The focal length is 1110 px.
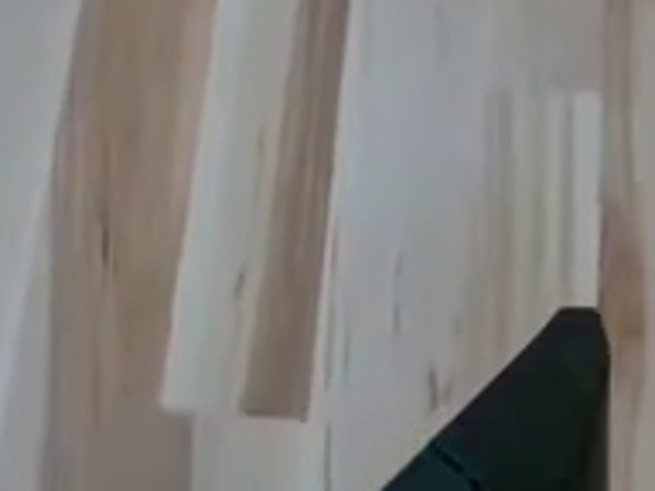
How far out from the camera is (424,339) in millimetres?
353

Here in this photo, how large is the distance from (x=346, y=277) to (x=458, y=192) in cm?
4.5

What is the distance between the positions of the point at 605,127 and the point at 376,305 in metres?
0.097

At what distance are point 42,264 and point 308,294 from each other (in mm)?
81

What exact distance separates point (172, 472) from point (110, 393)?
0.099 ft

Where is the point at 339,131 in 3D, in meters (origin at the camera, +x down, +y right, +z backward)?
(-0.038, 0.005, -0.372)

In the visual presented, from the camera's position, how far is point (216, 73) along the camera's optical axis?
380 mm

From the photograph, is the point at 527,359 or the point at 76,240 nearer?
the point at 527,359

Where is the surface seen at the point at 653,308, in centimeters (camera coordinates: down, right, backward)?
(2.1, 10.5, -34.8)

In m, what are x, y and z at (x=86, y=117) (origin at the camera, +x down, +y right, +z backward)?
(-0.042, -0.074, -0.380)

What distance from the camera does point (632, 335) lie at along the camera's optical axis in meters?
0.347

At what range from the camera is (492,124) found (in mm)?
368

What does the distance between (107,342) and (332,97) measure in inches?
4.08

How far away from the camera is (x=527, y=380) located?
8.7 cm

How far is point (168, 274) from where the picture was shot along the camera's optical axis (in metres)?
0.365

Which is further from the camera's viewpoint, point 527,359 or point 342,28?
point 342,28

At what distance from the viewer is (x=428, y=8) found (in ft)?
1.247

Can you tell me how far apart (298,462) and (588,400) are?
27.1 centimetres

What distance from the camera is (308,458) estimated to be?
34.7 cm

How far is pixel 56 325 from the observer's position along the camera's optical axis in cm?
36.4
